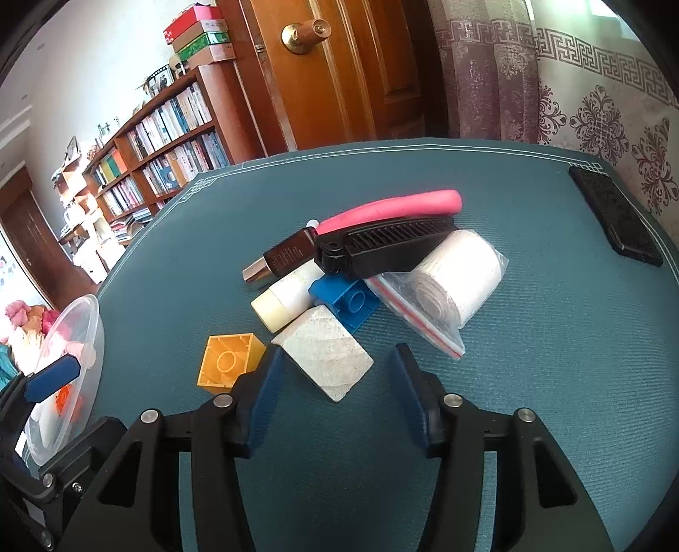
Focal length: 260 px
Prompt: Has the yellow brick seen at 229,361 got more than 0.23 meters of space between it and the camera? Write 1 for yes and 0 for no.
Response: 0

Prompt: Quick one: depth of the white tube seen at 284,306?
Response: 0.145 meters

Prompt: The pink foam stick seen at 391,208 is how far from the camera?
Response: 0.162 meters

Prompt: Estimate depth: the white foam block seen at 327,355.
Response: 0.119 meters

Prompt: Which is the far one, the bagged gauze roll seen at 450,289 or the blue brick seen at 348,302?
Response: The blue brick

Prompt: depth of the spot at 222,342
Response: 0.134 meters

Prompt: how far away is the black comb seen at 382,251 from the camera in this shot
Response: 0.119 meters

